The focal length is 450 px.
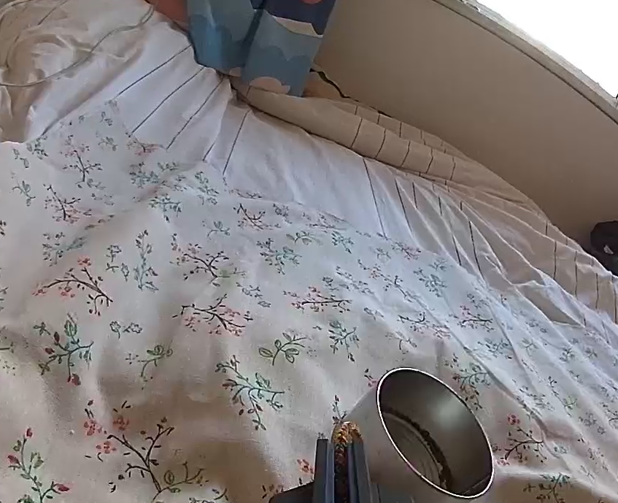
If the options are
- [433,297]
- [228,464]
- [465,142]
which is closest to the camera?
[228,464]

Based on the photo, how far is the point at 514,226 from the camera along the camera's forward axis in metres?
0.846

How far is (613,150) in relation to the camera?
106.7cm

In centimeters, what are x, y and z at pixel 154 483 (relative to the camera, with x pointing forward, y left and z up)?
(20.7, 8.5, -12.0)

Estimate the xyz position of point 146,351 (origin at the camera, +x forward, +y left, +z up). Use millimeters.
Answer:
(278, 108, -62)

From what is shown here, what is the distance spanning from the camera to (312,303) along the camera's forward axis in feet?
1.276

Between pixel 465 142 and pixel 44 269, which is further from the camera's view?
pixel 465 142

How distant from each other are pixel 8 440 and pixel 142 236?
0.677 ft

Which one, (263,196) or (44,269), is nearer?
(44,269)

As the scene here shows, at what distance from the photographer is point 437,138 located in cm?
103.0

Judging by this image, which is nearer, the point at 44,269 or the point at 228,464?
the point at 228,464

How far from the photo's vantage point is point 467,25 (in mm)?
985

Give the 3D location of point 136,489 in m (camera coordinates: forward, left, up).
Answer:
(0.200, 0.093, -0.120)

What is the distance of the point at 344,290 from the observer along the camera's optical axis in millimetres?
420

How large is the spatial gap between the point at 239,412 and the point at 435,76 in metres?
1.025

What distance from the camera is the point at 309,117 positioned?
885 millimetres

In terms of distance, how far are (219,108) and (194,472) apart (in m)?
0.644

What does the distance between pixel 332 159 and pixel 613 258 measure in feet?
2.456

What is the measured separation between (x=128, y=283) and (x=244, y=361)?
0.109 m

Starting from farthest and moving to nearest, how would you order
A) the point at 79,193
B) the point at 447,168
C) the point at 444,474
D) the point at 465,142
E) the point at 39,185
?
the point at 465,142, the point at 447,168, the point at 79,193, the point at 39,185, the point at 444,474

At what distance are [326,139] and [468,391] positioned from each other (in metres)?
0.649

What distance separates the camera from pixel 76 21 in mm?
563

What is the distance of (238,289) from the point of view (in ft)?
1.171
